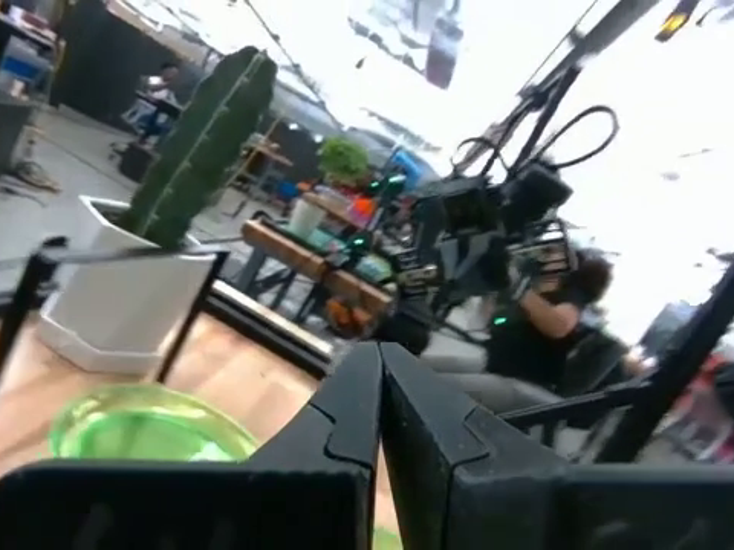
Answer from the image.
Estimate the camera's range to pixel x=450, y=277. Report lengths in feet. -> Around 1.5 ft.
Need the closer of pixel x=652, y=258 and pixel x=161, y=115 to the camera. -> Pixel x=652, y=258.
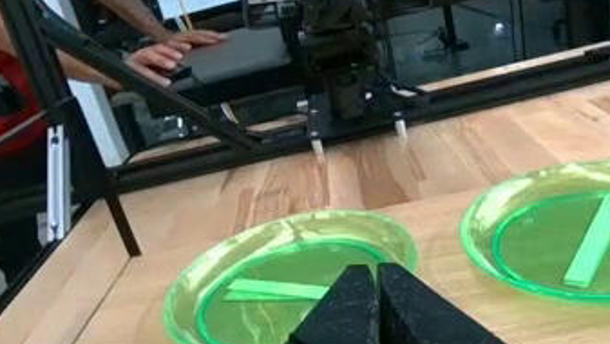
Estimate the camera's range to pixel x=69, y=156. Report lengths in feet. -> Around 2.4 ft.
Need the closer of pixel x=225, y=140 and pixel x=290, y=95 to the camera. -> Pixel x=225, y=140.
